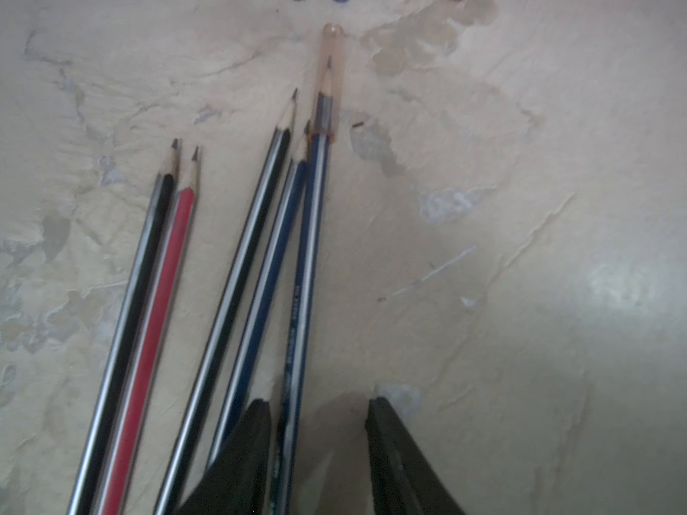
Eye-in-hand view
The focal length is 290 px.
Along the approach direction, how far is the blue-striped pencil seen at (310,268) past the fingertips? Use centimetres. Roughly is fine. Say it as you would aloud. Three centimetres
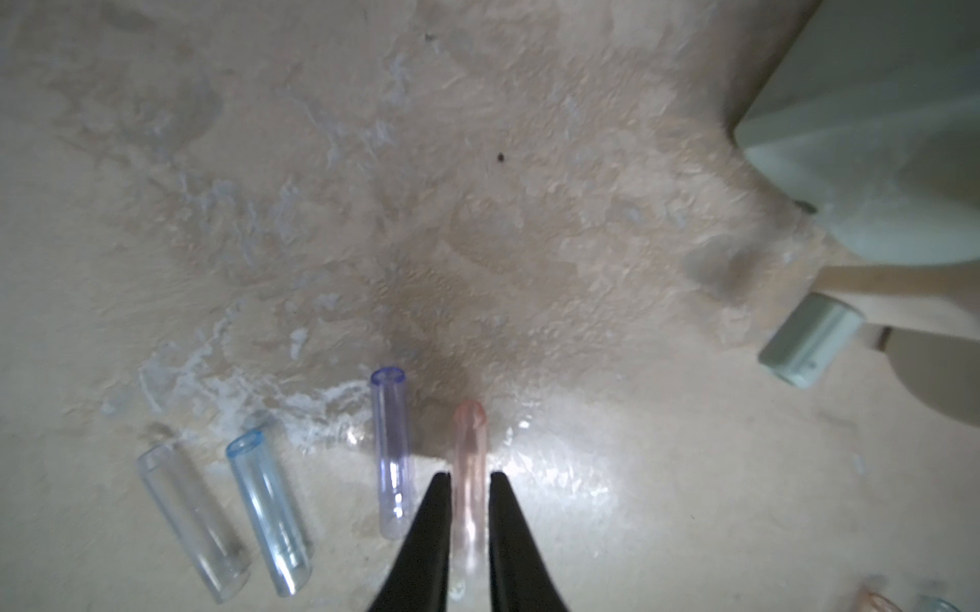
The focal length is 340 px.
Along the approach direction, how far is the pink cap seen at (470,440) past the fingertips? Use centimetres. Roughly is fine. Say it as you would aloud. One centimetre
